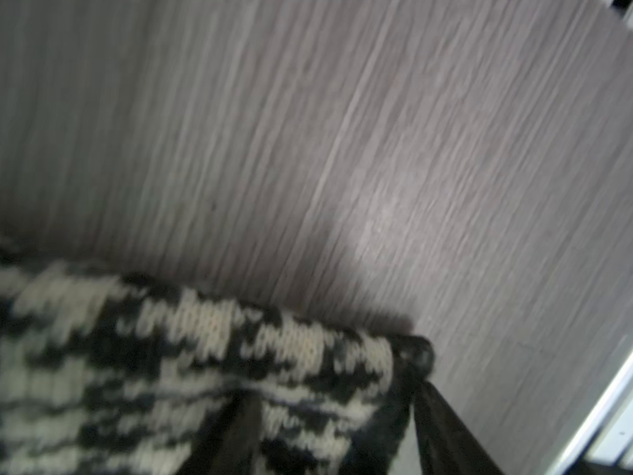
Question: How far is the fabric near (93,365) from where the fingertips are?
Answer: 6.9 cm.

